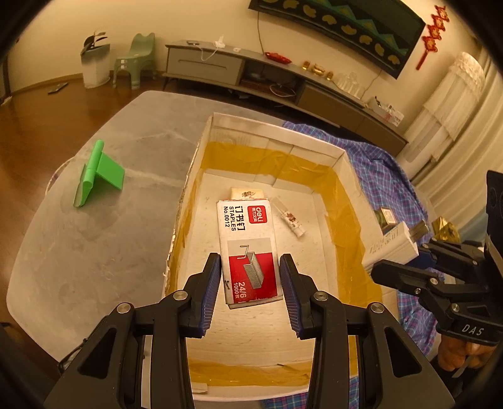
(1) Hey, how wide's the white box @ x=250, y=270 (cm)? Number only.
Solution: 3.6
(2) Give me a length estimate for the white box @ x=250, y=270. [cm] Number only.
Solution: 7.0
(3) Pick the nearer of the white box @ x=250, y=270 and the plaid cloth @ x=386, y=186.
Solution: white box
